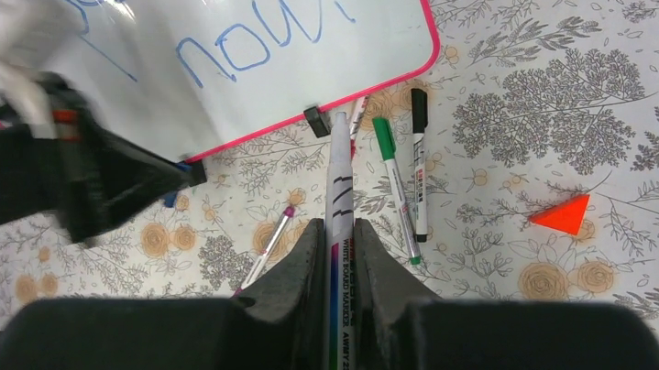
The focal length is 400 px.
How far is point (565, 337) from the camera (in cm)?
3.2
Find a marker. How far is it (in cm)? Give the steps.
Location: (382, 127)
Endpoints: (380, 117), (417, 263)
Size in the image = sqrt((417 - 380)^2 + (263 - 117)^2) = 151 px
Real size ≈ 14.0 cm
Depth = focal length * real size / size in the image = 400 * 14.0 / 151 = 37.1 cm
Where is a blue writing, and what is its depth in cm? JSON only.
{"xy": [236, 27], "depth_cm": 32.0}
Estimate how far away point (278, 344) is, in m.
0.048
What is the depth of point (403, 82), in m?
0.377
